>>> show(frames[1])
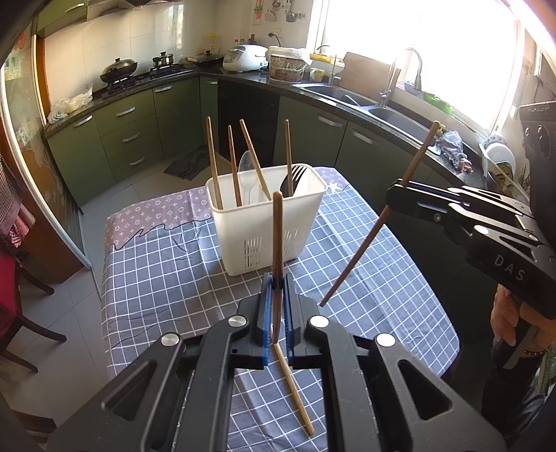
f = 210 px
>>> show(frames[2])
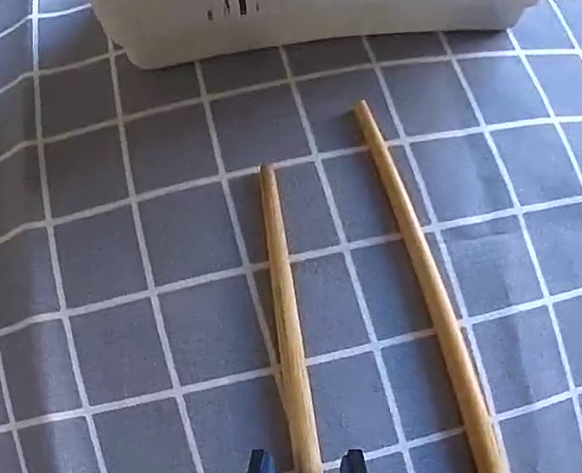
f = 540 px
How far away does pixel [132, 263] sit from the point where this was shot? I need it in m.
The camera is 0.142 m from pixel [132, 263].

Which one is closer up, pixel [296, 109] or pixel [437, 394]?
It looks like pixel [437, 394] is nearer.

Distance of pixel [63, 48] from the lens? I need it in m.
Pixel [63, 48] sits about 0.165 m away.

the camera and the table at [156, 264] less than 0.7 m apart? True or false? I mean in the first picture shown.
true

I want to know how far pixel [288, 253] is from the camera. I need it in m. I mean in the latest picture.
Close to 0.143 m.

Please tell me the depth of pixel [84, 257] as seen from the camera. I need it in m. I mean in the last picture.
Maybe 0.143 m.

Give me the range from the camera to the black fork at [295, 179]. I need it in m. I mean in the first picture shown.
Depth: 0.304 m.

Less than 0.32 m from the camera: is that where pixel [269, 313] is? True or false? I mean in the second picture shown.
true

